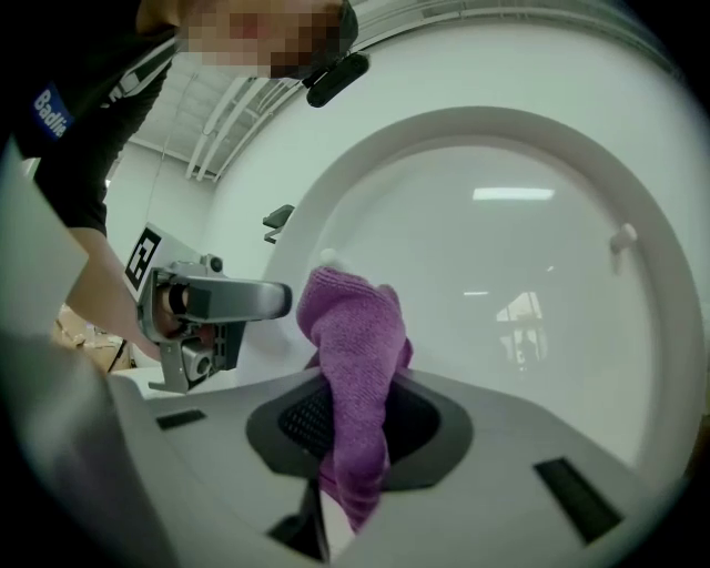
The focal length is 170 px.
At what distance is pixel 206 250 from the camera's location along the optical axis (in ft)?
4.718

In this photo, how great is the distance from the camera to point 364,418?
0.070m

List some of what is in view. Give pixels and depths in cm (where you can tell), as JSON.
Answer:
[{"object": "cloth", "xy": [355, 355], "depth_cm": 8.2}, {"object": "glossy lid", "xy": [499, 276]}]

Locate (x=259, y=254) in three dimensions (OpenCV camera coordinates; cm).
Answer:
(-48.1, -13.8, 74.2)

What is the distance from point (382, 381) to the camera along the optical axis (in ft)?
0.255

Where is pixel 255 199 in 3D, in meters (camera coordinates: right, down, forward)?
(-0.618, -0.508, 0.861)

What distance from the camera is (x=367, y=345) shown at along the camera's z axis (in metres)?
0.083

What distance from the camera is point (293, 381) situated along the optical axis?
7.6 cm

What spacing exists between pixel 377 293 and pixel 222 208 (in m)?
1.961

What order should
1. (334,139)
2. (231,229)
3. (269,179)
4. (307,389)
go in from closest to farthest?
(307,389)
(334,139)
(269,179)
(231,229)

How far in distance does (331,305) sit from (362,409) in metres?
0.059

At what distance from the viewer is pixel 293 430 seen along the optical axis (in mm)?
56

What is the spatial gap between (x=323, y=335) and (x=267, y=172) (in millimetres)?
1154

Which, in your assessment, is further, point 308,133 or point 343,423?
point 308,133

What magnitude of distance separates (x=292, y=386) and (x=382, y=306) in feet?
0.202

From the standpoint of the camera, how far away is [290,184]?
0.678 m

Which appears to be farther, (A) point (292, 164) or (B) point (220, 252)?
(B) point (220, 252)

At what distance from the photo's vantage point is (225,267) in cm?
99.9
